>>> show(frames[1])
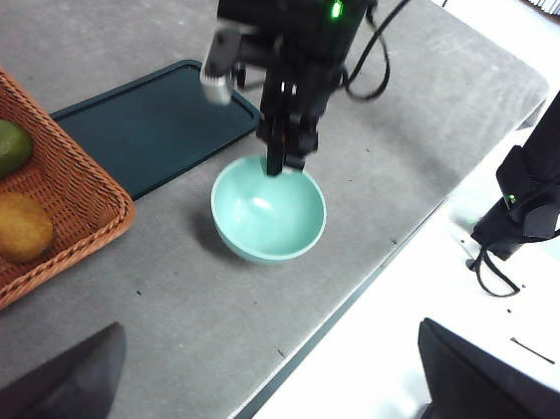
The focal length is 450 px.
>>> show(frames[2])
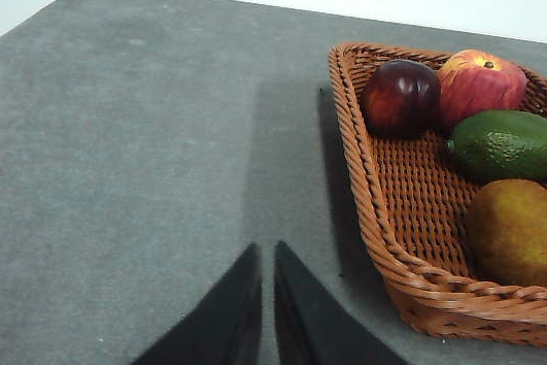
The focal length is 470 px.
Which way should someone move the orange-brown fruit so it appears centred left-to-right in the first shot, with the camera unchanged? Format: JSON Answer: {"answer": "right"}
